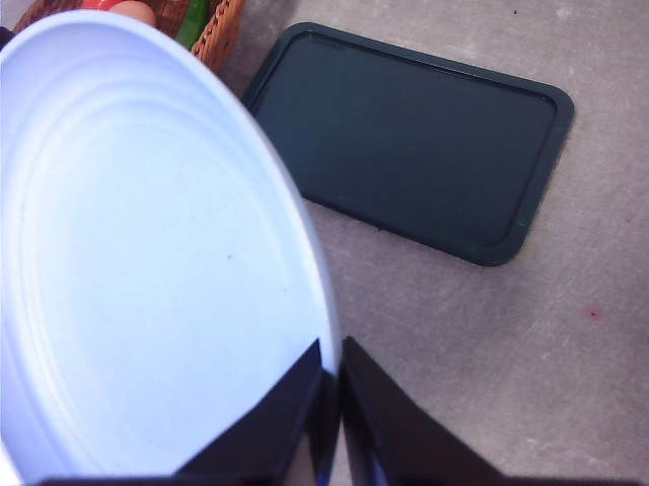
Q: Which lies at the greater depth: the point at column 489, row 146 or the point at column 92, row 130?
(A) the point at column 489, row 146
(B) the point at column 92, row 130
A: A
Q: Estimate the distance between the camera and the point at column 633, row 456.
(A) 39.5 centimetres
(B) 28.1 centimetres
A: B
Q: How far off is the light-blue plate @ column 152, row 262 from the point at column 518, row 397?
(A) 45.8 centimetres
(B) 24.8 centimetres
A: B
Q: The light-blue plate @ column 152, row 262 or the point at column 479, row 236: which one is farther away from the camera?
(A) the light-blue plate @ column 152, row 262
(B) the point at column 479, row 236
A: B
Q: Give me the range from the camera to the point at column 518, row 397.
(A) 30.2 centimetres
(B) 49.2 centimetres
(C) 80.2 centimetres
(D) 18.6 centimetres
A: A
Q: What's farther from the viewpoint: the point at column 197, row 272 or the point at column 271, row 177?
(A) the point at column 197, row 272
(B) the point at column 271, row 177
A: A
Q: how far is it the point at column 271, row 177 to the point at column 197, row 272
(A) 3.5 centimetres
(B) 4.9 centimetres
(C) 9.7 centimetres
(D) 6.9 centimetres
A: D
